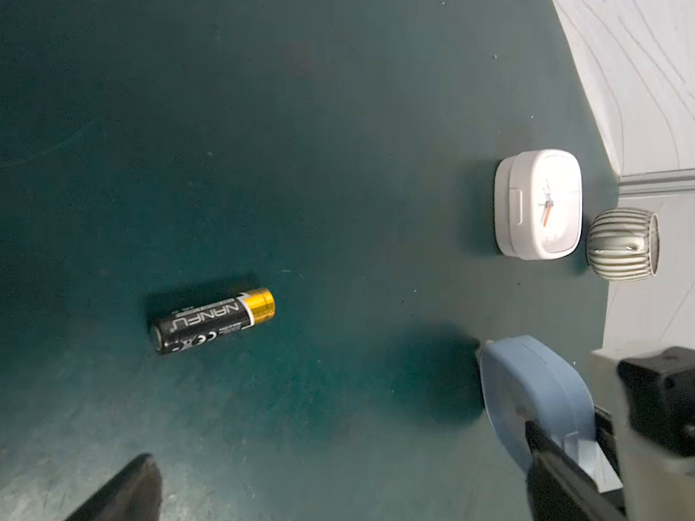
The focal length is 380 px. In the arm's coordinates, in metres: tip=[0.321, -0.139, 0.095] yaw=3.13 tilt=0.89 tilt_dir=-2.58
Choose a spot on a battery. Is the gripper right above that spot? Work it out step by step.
Battery: at (194, 326)
Spot straight below the gripper: (194, 394)
Error right in the image ≈ -0.003 m
Error up in the image ≈ 0.028 m
Image right, in the arm's axes = (cos(yaw), sin(yaw)) = (cos(3.13), sin(3.13)) = (-1.000, 0.012)
Image up, in the arm's axes = (-sin(yaw), cos(yaw)) = (-0.012, -1.000)
Move = error right × image right + error up × image up = -0.003 × (-1.000, 0.012) + 0.028 × (-0.012, -1.000) = (0.003, -0.028) m
New position = tip + move = (0.321, -0.139) + (0.003, -0.028) = (0.324, -0.167) m
Distance to move = √(0.003² + (-0.028)²) = 0.028 m
Lined up (within 0.02 m)? 0.028 ≥ 0.02, so no
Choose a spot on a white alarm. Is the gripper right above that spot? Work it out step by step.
White alarm: at (537, 181)
Spot straight below the gripper: (194, 394)
Error right in the image ≈ 0.275 m
Error up in the image ≈ 0.106 m
Image right, in the arm's axes = (cos(yaw), sin(yaw)) = (cos(3.13), sin(3.13)) = (-1.000, 0.012)
Image up, in the arm's axes = (-sin(yaw), cos(yaw)) = (-0.012, -1.000)
Move = error right × image right + error up × image up = 0.275 × (-1.000, 0.012) + 0.106 × (-0.012, -1.000) = (-0.276, -0.103) m
New position = tip + move = (0.321, -0.139) + (-0.276, -0.103) = (0.045, -0.242) m
Distance to move = √((-0.276)² + (-0.103)²) = 0.295 m
Lined up (within 0.02 m)? 0.295 ≥ 0.02, so no
